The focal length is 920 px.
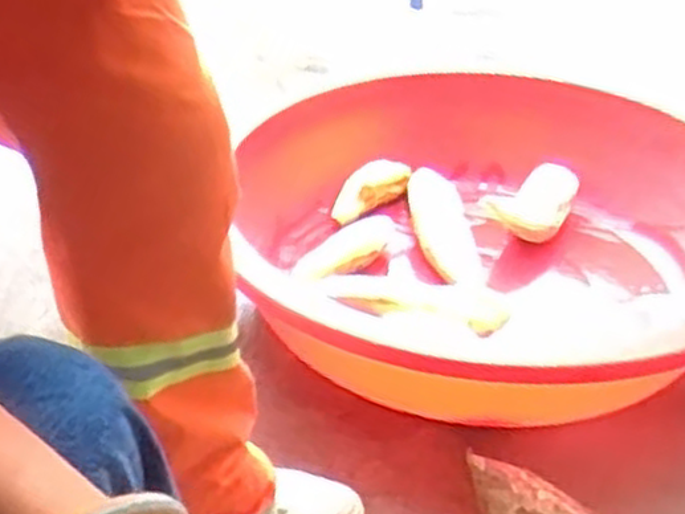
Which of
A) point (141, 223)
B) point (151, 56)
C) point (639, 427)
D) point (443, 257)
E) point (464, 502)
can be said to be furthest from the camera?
point (443, 257)

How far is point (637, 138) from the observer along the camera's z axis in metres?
1.38

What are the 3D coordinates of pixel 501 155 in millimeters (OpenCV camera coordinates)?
(227, -148, 1427)

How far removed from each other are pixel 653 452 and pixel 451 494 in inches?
9.42

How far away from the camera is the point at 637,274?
4.372 feet

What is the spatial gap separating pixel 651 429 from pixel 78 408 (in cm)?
83.9

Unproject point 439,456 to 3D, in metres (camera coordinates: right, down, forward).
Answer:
(0.101, 0.217, 1.022)

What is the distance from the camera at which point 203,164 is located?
64.6 centimetres

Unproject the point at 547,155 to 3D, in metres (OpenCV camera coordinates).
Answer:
(0.288, -0.145, 1.408)

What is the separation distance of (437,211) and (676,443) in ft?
1.53

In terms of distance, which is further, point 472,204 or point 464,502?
point 472,204

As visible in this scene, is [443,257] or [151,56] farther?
[443,257]

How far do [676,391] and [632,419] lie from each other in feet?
0.22

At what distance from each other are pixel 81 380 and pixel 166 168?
0.26 metres

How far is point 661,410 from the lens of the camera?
111.5 centimetres

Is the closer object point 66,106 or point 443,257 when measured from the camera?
point 66,106

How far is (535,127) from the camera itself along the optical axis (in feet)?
4.62

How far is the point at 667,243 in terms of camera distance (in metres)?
1.34

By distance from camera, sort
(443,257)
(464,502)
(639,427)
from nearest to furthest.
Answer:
(464,502), (639,427), (443,257)

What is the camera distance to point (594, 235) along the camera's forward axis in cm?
137.8

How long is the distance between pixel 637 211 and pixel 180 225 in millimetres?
850

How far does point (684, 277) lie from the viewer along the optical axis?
131.6 cm

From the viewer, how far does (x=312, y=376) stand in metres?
1.11
